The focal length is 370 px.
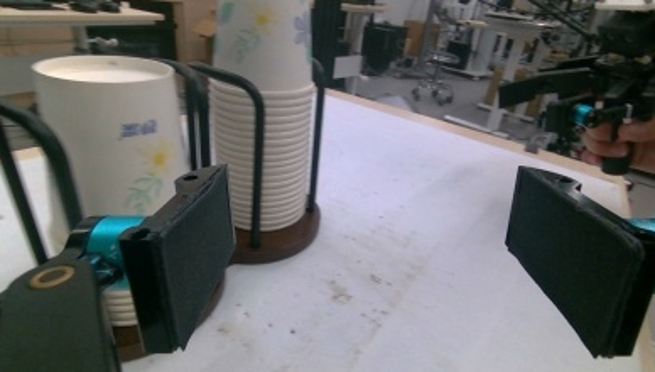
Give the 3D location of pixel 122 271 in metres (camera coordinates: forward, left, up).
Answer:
(0.075, 0.041, -0.017)

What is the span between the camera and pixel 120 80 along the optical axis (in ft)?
0.497

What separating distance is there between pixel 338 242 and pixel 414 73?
4.015 metres

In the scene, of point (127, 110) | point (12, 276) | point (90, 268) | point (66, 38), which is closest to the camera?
point (90, 268)

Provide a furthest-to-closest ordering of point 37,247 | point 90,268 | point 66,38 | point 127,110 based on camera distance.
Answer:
point 66,38, point 37,247, point 127,110, point 90,268

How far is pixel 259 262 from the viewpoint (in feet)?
0.857

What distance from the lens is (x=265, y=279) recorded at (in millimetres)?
249

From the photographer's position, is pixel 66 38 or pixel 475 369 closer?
pixel 475 369

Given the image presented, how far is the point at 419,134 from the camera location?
1.822ft

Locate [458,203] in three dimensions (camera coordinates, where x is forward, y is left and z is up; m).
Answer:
(0.374, -0.135, -0.018)

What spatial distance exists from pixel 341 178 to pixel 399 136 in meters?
0.182

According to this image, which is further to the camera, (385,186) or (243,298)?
(385,186)

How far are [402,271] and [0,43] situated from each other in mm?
1914

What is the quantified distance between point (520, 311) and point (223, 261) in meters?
0.230

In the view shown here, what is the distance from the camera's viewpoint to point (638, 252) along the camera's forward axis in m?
0.060

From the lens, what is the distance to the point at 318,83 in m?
0.266

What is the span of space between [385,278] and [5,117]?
0.223m

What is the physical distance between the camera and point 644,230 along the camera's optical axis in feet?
0.212

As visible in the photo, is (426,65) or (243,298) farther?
(426,65)

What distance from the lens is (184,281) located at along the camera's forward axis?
0.074 m

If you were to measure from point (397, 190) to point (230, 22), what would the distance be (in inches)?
9.29

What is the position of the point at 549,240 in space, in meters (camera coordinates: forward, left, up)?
(0.083, -0.052, -0.013)

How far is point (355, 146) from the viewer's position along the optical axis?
1.586 ft
